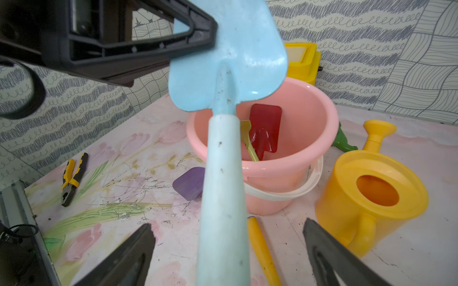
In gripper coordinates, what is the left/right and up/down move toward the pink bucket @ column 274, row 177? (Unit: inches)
Right: 2.0 inches, down: 0.9 inches.
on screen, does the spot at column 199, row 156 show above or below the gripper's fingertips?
Above.
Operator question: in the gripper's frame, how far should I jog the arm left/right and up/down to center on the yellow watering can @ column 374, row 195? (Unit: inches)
Right: 8.0 inches, down: 2.9 inches.
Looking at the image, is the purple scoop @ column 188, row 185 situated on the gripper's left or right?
Left.
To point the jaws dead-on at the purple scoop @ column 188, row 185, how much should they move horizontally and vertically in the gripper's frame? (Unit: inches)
Left: 3.6 inches, down: 6.5 inches.
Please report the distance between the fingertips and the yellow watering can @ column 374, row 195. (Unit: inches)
9.4 inches.
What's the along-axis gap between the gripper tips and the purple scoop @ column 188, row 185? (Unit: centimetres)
22.5 centimetres.
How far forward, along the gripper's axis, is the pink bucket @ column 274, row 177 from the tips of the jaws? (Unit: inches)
3.0 inches.
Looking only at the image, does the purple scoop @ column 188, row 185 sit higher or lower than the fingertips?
Higher.
